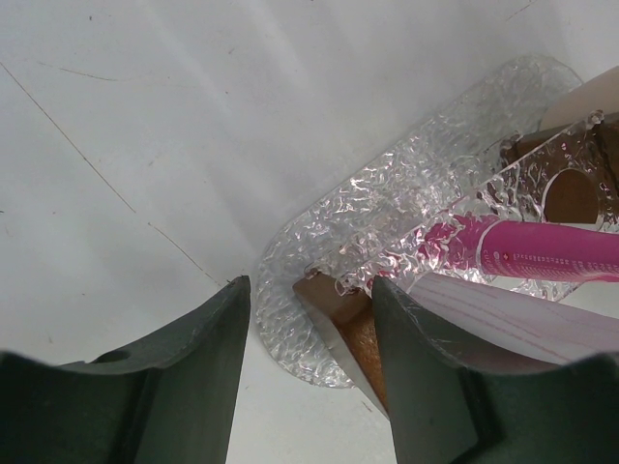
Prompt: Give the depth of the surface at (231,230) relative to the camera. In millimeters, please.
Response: 207

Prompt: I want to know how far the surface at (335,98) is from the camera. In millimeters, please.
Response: 221

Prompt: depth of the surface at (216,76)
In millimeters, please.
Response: 201

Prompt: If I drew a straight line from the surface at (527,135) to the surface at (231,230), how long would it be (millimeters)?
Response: 196

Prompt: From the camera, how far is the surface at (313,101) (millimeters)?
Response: 217

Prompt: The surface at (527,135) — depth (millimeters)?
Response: 242

